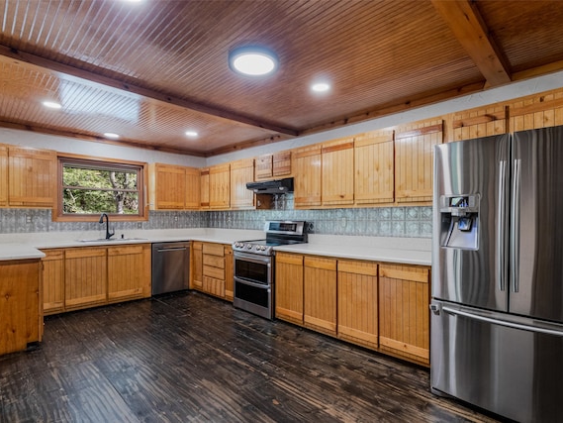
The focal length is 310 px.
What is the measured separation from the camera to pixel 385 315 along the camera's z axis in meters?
2.77

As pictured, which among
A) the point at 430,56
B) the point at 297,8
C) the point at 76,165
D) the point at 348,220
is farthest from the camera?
the point at 76,165

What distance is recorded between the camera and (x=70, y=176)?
4805 millimetres

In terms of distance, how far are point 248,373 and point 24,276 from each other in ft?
7.76

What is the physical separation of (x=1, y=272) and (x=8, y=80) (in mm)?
1741

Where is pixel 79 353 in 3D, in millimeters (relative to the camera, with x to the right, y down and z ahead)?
(-1883, 1324, 2945)

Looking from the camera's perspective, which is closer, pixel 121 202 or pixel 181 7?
pixel 181 7

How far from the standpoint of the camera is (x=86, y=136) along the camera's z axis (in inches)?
188

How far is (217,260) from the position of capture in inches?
187

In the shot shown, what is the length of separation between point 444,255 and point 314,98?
2.01 meters

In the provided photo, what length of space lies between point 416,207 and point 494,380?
1.73 m

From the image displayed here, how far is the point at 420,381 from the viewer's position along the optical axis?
2.39 m

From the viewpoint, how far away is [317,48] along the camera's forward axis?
2.25 meters

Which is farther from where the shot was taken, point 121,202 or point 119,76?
point 121,202

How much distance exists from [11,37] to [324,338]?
141 inches

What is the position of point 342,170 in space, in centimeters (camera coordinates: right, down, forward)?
(71, -47, 356)

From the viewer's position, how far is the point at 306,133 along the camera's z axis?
4.42 metres

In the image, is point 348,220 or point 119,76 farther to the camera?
point 348,220

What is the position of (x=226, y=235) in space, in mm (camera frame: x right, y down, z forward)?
(-1020, 441, 5770)

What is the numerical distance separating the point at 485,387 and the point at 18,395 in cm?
323

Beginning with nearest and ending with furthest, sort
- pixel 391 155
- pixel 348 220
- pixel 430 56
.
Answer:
1. pixel 430 56
2. pixel 391 155
3. pixel 348 220

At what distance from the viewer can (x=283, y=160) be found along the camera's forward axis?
14.0ft

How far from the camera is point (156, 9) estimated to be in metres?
1.85
